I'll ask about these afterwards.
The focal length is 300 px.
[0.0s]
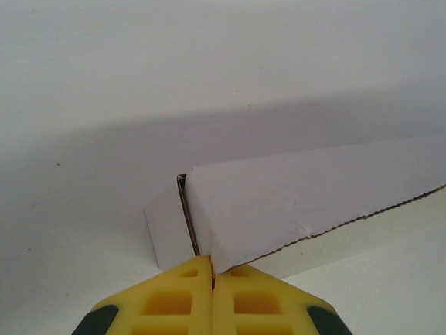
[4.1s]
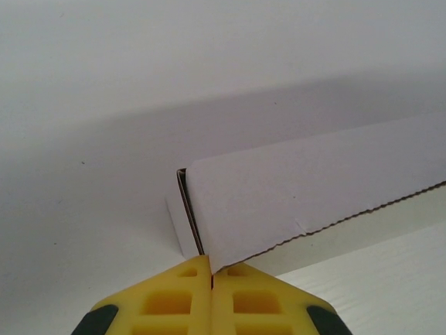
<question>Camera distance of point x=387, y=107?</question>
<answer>Around 240 mm</answer>
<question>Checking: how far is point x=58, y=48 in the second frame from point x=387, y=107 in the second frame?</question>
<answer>Around 240 mm</answer>
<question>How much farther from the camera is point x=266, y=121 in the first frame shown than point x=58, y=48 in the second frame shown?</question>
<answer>43 mm</answer>
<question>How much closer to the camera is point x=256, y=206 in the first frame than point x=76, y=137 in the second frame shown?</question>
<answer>81 mm</answer>
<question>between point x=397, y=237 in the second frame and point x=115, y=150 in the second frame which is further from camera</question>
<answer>Point x=397, y=237 in the second frame</answer>
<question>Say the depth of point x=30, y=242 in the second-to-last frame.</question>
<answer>Around 156 mm</answer>
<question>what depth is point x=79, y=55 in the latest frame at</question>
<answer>Around 185 mm</answer>
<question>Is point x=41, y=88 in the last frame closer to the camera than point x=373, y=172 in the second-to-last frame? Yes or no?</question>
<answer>No</answer>
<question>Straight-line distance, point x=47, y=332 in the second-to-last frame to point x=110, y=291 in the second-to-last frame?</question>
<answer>Around 35 mm</answer>
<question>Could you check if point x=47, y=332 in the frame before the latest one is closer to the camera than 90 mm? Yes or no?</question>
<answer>No</answer>
